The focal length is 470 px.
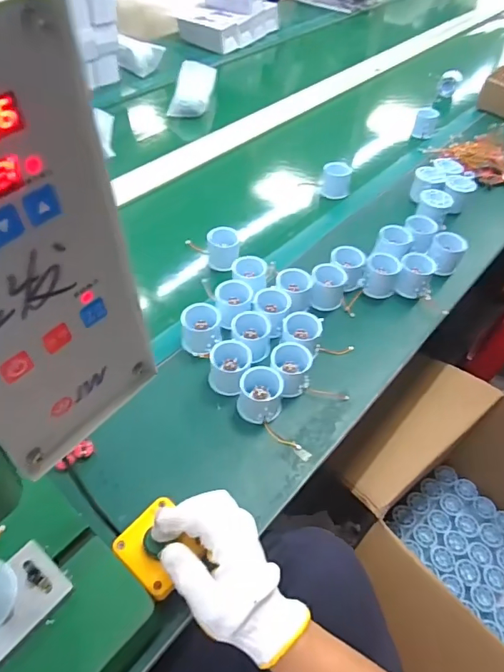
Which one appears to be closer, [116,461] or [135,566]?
[135,566]

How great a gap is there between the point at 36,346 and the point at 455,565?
4.002 feet

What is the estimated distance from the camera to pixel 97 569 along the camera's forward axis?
422 mm

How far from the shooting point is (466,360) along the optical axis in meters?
1.513

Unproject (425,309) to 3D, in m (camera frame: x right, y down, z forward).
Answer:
(0.276, -0.041, 0.744)

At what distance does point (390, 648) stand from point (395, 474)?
43.4 cm

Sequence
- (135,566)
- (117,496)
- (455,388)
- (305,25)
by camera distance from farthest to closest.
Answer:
(305,25), (455,388), (117,496), (135,566)

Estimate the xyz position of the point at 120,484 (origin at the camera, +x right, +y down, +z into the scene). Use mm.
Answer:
(-150, 170, 535)

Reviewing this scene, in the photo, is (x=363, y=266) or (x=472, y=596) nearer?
(x=363, y=266)

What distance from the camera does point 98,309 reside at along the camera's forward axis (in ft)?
0.674

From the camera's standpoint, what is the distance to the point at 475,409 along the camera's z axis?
96.9cm

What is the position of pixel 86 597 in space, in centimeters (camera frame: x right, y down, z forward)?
(-14.3, 22.7, 40.6)

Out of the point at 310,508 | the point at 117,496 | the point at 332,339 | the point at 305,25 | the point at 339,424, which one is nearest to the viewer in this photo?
the point at 117,496

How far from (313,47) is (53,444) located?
2149 millimetres

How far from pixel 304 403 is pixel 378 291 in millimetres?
250

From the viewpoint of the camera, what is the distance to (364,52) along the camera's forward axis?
221.0cm

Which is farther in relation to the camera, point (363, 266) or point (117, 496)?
point (363, 266)

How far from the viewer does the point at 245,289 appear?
2.246ft

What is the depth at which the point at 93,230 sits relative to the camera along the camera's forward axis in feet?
0.593

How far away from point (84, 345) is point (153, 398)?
415 mm

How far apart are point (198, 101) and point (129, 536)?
1.068 m

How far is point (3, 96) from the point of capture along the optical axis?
131mm

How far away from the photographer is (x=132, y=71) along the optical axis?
1.343 m
